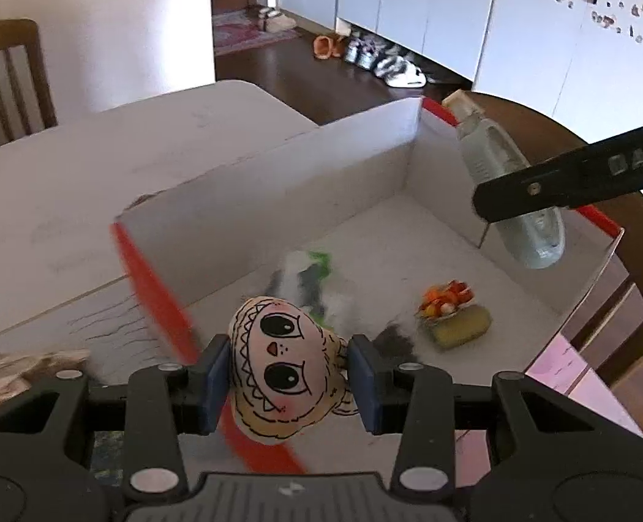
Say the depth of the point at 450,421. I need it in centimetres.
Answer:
Somewhere near 8.0 centimetres.
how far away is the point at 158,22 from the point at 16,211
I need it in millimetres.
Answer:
Looks like 952 millimetres.
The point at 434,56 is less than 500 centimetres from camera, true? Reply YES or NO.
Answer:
YES
